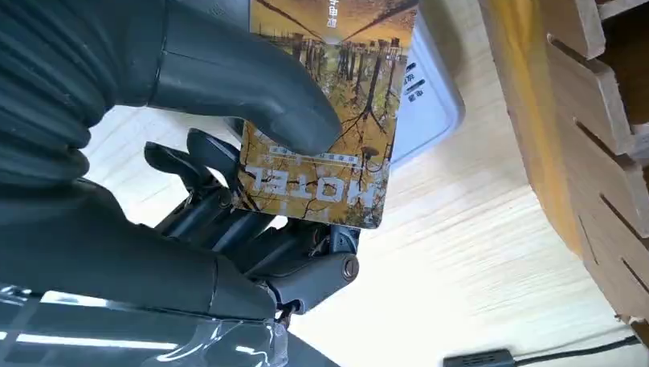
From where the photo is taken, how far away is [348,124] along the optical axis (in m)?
0.12

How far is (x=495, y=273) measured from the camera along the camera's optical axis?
28.9 centimetres

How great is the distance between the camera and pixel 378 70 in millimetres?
115

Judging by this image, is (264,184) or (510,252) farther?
(510,252)

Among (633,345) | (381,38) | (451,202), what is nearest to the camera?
(381,38)

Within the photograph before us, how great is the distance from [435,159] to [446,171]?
1.3 centimetres

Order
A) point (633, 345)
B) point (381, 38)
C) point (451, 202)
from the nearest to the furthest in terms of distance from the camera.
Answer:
1. point (381, 38)
2. point (451, 202)
3. point (633, 345)

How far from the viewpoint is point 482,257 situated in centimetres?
27.3

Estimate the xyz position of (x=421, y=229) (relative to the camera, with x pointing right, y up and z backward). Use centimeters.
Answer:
(6.9, -3.3, -24.8)

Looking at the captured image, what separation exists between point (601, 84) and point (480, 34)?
0.09 m

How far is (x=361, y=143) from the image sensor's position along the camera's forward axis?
0.12m

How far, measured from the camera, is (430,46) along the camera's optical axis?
0.443 ft

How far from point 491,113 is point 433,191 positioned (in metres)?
0.06

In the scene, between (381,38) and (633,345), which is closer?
(381,38)

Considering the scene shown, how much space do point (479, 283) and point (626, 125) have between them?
0.24 meters

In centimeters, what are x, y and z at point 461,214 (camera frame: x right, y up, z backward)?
(9.5, -2.2, -24.1)

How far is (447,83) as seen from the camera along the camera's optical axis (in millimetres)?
145

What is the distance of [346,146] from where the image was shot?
12.0 centimetres

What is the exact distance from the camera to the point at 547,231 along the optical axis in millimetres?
259

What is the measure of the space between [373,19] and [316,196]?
0.06 meters

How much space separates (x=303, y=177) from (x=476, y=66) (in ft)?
0.37

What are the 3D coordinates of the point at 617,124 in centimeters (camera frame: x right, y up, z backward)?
(7.6, 1.5, -8.9)

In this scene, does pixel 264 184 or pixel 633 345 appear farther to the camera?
pixel 633 345
